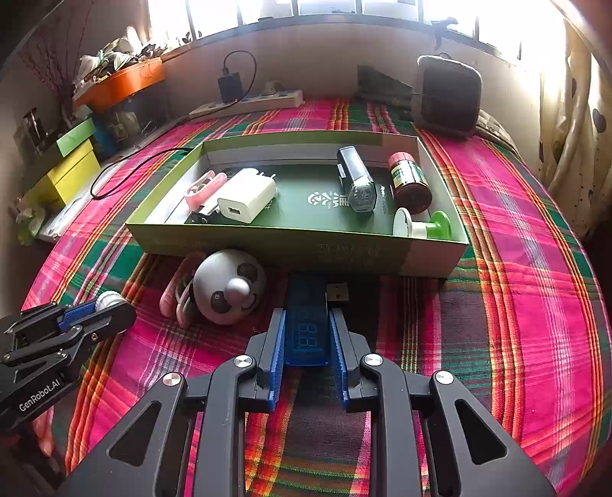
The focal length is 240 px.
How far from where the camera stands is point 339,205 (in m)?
0.186

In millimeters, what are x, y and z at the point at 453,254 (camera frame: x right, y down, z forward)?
(87, -1, 118)

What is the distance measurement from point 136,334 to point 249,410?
0.381ft

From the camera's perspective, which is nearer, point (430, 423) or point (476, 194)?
point (430, 423)

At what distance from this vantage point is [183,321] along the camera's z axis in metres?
0.121

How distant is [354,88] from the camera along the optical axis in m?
0.426

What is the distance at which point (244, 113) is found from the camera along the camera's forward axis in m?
0.414

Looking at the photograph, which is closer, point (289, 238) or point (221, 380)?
point (221, 380)

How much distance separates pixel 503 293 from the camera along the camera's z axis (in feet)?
0.401

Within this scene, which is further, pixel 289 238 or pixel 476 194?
pixel 476 194

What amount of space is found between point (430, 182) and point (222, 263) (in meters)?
0.171

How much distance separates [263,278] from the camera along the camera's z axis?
0.443 ft

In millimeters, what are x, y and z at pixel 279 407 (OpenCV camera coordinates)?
(-12, 75, 99)

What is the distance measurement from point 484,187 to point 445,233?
0.509 feet

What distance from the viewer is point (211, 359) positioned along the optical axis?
0.117 metres

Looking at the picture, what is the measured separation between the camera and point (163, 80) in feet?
1.392

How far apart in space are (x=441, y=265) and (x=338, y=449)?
118 mm

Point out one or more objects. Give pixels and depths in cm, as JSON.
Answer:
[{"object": "black torch", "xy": [356, 180], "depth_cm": 16.5}, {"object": "small heater", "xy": [448, 96], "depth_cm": 24.4}, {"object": "white charger", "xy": [247, 195], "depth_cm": 17.1}, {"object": "green box", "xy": [291, 245], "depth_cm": 13.2}, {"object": "blue USB meter", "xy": [307, 325], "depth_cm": 11.5}, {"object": "brown bottle", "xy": [409, 182], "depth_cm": 15.4}]
